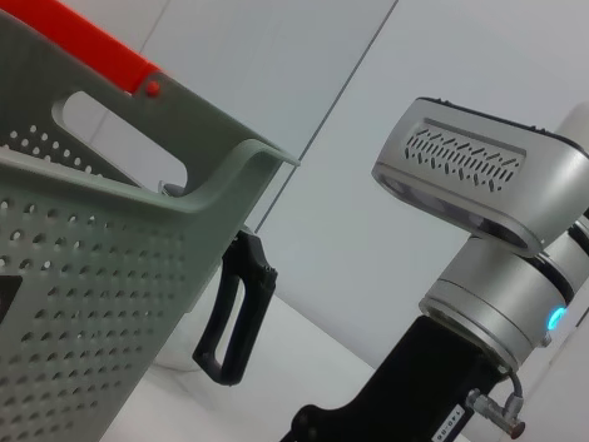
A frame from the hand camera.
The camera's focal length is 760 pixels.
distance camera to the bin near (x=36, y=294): 10.8in
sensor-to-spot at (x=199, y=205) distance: 12.2in
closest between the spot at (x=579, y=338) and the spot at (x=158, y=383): The spot at (x=158, y=383)
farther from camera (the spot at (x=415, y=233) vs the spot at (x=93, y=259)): The spot at (x=415, y=233)
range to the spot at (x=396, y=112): 37.0in
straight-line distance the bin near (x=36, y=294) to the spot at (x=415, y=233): 27.5in
